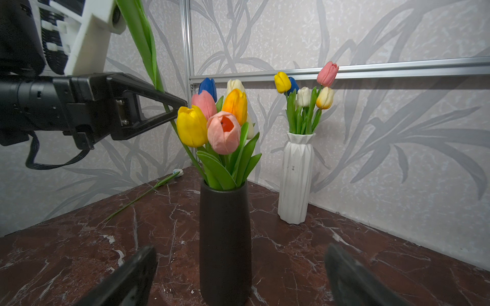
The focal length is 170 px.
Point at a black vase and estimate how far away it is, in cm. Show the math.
Position in the image: (225, 240)
Edge pixels: (199, 243), (250, 243)
Size in pixels = 250 − 199 = 51 px
True size ≈ 8.2 cm
Depth = focal length × true size ÷ size in pixels = 170 × 8.2 ÷ 51 = 27.3 cm
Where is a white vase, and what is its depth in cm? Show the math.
Position in the image: (298, 150)
Edge pixels: (291, 223), (301, 135)
Size in pixels = √((301 − 291)² + (223 − 135)²) = 89 px
True size ≈ 23.7 cm
Depth = focal length × true size ÷ size in pixels = 170 × 23.7 ÷ 89 = 45.3 cm
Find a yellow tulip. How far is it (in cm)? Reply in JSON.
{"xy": [191, 119], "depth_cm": 18.1}
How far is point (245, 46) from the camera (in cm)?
64.9
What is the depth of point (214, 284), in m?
0.278
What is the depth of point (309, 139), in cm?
42.7
